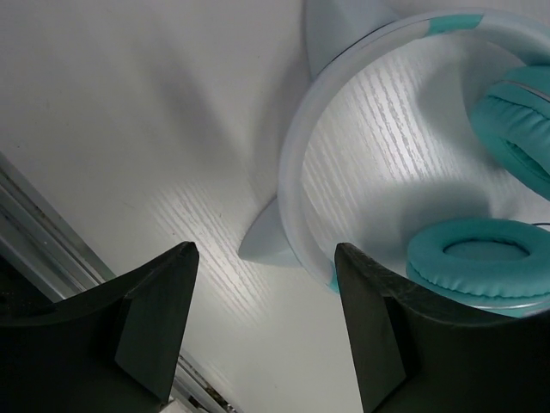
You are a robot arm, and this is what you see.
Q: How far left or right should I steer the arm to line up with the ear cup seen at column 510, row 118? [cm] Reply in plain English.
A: 11.5 cm right, roughly.
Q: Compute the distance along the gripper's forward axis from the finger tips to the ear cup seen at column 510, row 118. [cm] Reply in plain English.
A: Still 4.9 cm.
